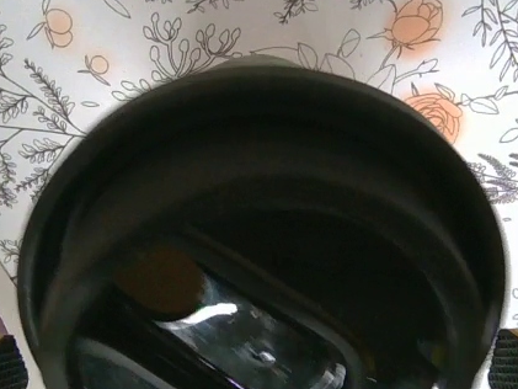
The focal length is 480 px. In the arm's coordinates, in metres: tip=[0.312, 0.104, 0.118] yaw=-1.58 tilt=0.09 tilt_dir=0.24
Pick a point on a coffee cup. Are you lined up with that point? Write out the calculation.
Coffee cup: at (262, 271)
Spot straight below the gripper: (259, 333)
Error right in the picture ≈ 0.001 m
Error up in the picture ≈ 0.016 m
Picture right, in the arm's axes = (cos(yaw), sin(yaw)) = (cos(-1.58), sin(-1.58)) = (-0.009, -1.000)
Picture up, in the arm's axes = (-sin(yaw), cos(yaw)) = (1.000, -0.009)
Move = error right × picture right + error up × picture up = 0.001 × (-0.009, -1.000) + 0.016 × (1.000, -0.009) = (0.016, -0.001) m
Goal = tip + move = (0.312, 0.104) + (0.016, -0.001) = (0.328, 0.103) m
Distance to move = √(0.016² + (-0.001)²) = 0.016 m
Lined up (within 0.02 m)? 0.016 < 0.02, so yes
